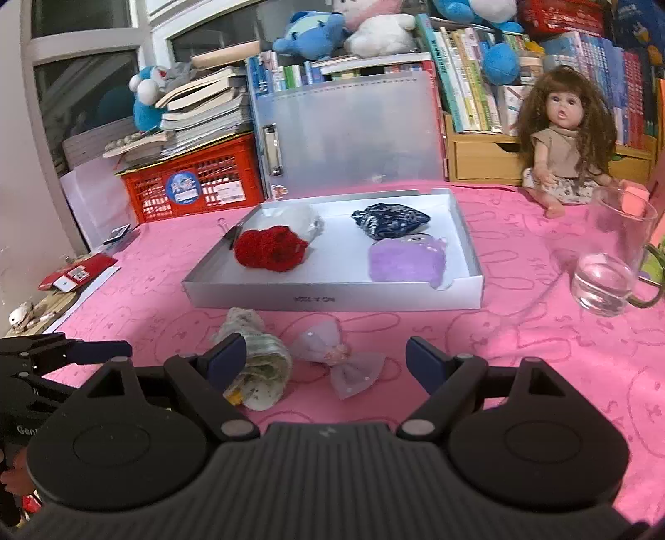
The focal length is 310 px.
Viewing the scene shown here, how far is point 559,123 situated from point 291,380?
513 mm

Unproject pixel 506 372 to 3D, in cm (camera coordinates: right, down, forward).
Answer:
(5.5, 3.3, 8.0)

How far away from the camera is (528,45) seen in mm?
389

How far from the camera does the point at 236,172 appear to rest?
1.916 feet

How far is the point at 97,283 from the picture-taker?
0.436 m

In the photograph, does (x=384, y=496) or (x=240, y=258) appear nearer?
(x=384, y=496)

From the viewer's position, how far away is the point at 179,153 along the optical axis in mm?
560

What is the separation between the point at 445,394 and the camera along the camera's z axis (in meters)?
0.069

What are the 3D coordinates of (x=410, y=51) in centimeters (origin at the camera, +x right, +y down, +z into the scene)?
(15.2, -39.8, 46.3)

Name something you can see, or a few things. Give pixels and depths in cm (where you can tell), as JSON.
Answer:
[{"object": "glass mug", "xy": [615, 258]}, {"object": "frosted folder", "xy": [353, 133], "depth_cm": 51.5}, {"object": "translucent lilac bow", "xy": [343, 359], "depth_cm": 22.6}]

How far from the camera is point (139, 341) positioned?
28.8 cm

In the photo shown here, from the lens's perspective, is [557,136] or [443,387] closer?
[443,387]

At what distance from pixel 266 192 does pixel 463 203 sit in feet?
1.281

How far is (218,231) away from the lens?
1.707ft

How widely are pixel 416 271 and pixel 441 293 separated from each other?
1.25 inches

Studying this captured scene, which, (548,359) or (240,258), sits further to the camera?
(240,258)

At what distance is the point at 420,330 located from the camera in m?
0.242

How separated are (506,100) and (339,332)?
0.500 meters
